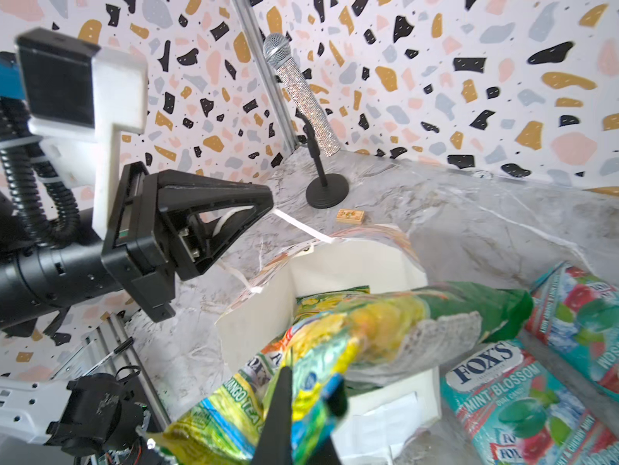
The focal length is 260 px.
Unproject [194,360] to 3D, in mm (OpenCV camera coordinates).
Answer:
(-226, 234, 494)

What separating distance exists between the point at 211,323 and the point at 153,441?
19.17 inches

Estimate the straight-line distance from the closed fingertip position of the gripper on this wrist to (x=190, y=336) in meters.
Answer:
0.522

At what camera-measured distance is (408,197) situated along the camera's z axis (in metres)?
0.596

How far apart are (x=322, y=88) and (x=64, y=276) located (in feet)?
2.321

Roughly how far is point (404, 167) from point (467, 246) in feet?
0.842

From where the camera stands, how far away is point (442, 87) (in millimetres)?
536

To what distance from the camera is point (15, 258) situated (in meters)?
0.145

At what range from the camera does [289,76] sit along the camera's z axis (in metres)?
0.480

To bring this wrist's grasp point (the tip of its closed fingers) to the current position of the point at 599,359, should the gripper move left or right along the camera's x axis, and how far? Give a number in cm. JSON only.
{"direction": "right", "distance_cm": 33.4}

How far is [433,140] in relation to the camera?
0.623 metres

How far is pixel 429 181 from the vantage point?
0.609 m

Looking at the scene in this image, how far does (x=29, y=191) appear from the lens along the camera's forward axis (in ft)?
0.405

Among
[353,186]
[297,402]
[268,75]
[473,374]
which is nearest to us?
[297,402]

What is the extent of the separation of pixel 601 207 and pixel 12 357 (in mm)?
1157

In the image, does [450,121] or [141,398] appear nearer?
[141,398]

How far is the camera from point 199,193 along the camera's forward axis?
6.70 inches

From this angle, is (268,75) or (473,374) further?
(268,75)

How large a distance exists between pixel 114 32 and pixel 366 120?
1.943 ft

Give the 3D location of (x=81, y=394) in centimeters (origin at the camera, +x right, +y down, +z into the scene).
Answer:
(-32.3, 21.5, 35.0)

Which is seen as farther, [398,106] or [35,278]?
[398,106]

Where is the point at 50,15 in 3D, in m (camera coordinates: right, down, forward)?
(-0.469, -0.367, 0.441)

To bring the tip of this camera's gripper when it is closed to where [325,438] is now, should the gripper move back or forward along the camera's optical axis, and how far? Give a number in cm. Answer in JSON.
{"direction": "back", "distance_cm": 3.1}

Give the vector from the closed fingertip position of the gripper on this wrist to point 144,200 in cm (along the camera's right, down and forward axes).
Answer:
(-9.7, -6.9, 6.3)

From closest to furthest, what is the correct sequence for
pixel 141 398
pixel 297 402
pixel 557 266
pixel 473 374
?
1. pixel 297 402
2. pixel 473 374
3. pixel 557 266
4. pixel 141 398

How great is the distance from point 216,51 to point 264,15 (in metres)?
0.151

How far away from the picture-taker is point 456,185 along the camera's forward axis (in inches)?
22.70
